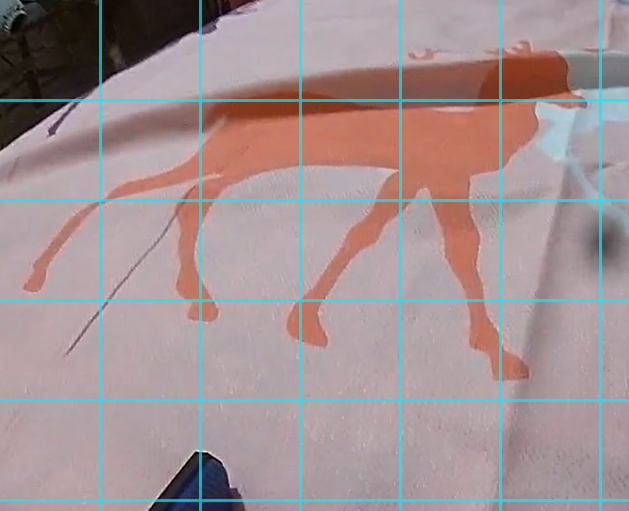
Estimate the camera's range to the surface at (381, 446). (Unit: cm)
The camera's distance to the surface at (381, 446) comes out to 11.8 centimetres.
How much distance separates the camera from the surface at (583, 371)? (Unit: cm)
Looking through the camera, the surface at (583, 371) is about 12.0 centimetres away.
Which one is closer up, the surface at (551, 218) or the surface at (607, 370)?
Comparing how far the surface at (551, 218) and the surface at (607, 370) are from the camera, the nearer is the surface at (607, 370).
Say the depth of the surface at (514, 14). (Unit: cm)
From the lens, the surface at (514, 14) is about 32.0 centimetres away.
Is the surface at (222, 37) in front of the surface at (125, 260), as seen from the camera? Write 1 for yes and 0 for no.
0
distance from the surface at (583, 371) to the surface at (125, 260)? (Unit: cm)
The surface at (583, 371) and the surface at (125, 260) sit about 14.8 centimetres from each other.
